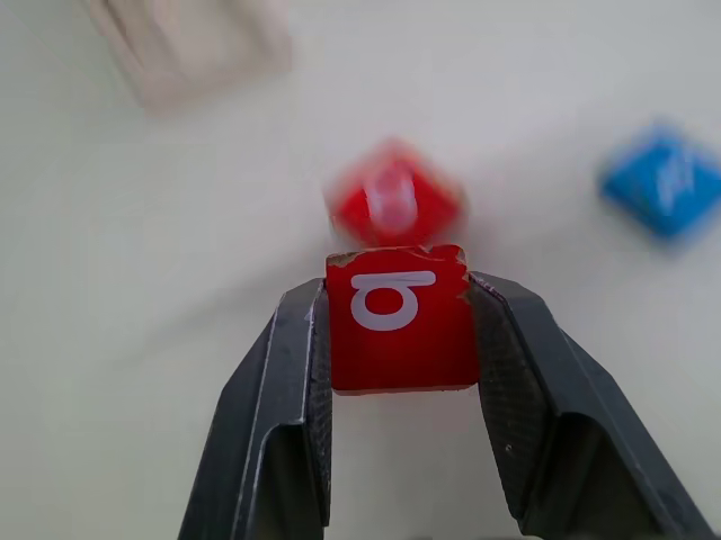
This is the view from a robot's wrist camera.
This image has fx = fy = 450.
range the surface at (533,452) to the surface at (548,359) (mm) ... 13
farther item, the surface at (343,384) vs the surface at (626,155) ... surface at (626,155)
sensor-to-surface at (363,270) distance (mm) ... 100
